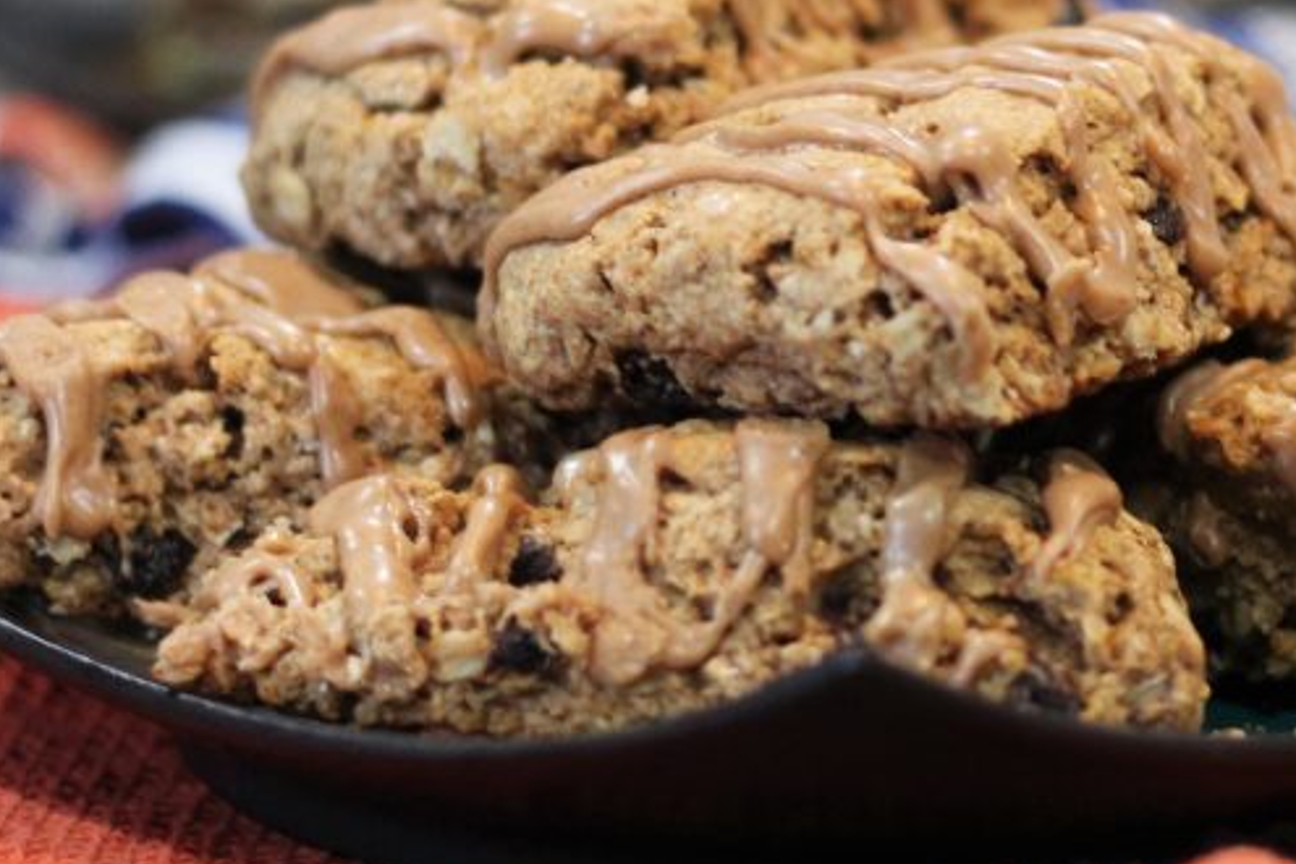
- What's the overall length of the glazed scone located at (700, 587)?
- Around 80 mm, longest side.
